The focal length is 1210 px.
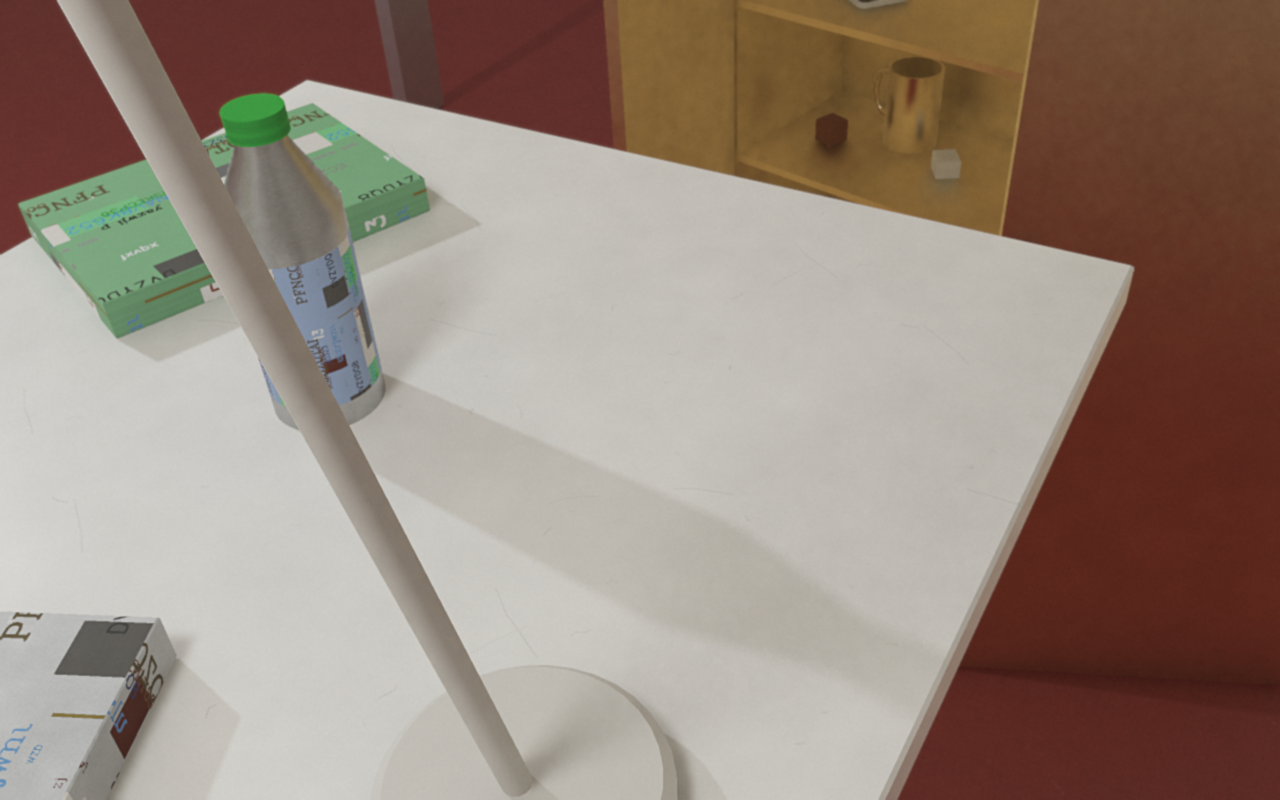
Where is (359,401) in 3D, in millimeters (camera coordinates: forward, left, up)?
(654, 152, -1)

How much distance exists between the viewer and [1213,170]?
108.8cm

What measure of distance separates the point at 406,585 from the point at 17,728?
0.223 meters

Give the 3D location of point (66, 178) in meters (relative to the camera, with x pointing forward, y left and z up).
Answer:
(2.742, 1.300, 0.502)

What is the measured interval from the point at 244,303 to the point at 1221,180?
103.3 cm

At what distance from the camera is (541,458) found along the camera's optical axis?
628 mm

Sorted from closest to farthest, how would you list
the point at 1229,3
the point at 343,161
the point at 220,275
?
the point at 220,275 < the point at 343,161 < the point at 1229,3

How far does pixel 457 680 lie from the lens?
0.398 meters

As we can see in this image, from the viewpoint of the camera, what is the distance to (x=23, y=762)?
18.29 inches

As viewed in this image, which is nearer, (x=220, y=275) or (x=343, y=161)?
(x=220, y=275)

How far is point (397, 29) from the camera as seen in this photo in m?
2.717

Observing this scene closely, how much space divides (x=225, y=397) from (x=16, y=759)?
0.258m

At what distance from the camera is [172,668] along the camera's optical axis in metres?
0.531

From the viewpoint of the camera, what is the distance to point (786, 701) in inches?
19.74

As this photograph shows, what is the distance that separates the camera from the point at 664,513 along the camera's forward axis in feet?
1.941

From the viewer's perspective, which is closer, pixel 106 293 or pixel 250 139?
pixel 250 139

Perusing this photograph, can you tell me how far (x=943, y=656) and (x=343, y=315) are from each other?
0.337 meters

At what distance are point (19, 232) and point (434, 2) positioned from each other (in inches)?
55.67

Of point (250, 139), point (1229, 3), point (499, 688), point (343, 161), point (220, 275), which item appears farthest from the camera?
point (1229, 3)

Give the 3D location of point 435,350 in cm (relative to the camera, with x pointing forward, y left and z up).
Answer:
(70.7, 12.0, 2.9)

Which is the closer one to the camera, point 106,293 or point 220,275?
point 220,275

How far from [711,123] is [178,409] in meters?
1.015

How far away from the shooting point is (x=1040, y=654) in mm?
1518
